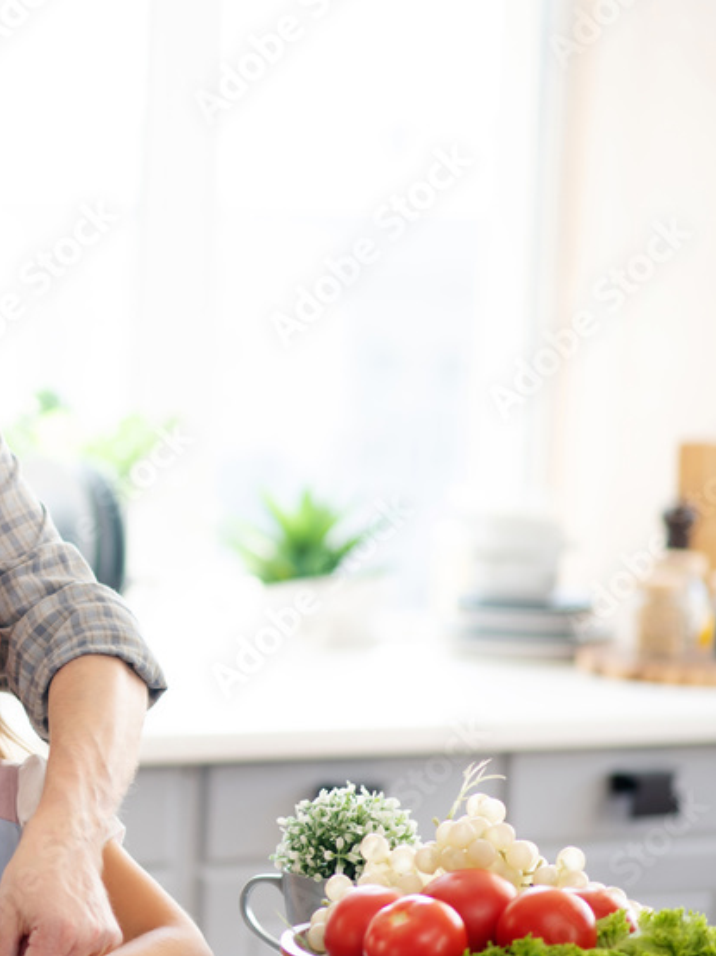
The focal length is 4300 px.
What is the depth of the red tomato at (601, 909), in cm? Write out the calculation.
Endpoints: (565, 888), (633, 911)
Physical size ≈ 5.1 cm
Size in the image = √((633 − 565)² + (911 − 888)²) = 72 px
Depth = focal length × physical size ÷ size in the image = 4300 × 5.1 ÷ 72 = 304.6 cm
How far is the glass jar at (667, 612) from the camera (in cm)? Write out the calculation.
Endpoints: (663, 577), (663, 659)
Physical size ≈ 10.3 cm
Size in the image = 659 − 577 = 82 px
Depth = focal length × physical size ÷ size in the image = 4300 × 10.3 ÷ 82 = 540.1 cm
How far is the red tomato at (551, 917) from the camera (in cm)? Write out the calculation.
Endpoints: (496, 925), (596, 928)
Physical size ≈ 7.0 cm
Size in the image = √((596 − 496)² + (928 − 925)²) = 100 px
Depth = focal length × physical size ÷ size in the image = 4300 × 7.0 ÷ 100 = 301.0 cm
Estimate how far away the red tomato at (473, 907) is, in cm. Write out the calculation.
Endpoints: (437, 877), (492, 940)
Physical size ≈ 5.9 cm
Size in the image = √((492 − 437)² + (940 − 877)²) = 84 px
Depth = focal length × physical size ÷ size in the image = 4300 × 5.9 ÷ 84 = 302.0 cm
